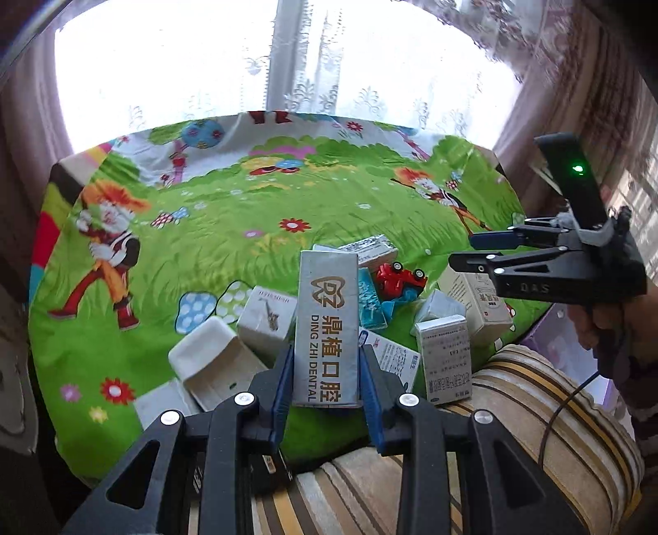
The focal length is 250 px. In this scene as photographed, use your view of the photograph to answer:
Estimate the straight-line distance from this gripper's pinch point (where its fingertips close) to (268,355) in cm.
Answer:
9.8

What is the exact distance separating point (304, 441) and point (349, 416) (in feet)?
0.14

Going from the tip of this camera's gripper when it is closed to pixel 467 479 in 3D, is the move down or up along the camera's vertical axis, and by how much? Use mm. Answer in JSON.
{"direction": "down", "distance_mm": 22}

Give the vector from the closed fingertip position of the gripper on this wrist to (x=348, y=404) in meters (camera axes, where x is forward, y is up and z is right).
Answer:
(-0.027, -0.019, 0.011)

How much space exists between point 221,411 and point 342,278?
8.3 centimetres

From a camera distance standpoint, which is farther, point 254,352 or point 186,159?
point 186,159

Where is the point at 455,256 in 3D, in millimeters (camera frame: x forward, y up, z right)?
(202, 25, 116)

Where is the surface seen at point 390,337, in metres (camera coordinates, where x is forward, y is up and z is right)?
(0.247, -0.053, 0.066)

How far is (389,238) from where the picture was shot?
34.6cm

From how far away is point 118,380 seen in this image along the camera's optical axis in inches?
6.39

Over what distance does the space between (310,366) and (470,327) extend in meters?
0.20

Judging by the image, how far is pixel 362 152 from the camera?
1.792ft

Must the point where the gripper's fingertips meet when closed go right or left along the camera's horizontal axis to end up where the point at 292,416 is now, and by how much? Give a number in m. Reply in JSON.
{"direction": "left", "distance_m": 0.026}

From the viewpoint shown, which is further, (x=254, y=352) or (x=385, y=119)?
(x=385, y=119)

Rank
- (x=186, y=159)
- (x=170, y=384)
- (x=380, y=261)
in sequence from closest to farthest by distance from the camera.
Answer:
1. (x=170, y=384)
2. (x=380, y=261)
3. (x=186, y=159)

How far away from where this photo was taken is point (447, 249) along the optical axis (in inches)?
14.03

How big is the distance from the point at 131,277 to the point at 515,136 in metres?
1.26

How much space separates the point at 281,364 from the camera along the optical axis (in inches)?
3.97

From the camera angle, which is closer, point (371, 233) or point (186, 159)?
point (371, 233)

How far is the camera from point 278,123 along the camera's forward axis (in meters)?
0.51

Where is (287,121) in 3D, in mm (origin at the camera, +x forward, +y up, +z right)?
(516, 395, -89)

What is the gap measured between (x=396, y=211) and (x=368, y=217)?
0.06 m

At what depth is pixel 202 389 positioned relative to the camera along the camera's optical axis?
0.590ft

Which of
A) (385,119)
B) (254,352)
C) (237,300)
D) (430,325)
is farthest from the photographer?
(385,119)

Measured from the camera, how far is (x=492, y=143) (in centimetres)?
81.9

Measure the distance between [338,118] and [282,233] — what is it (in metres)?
0.47

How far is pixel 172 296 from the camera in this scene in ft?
0.78
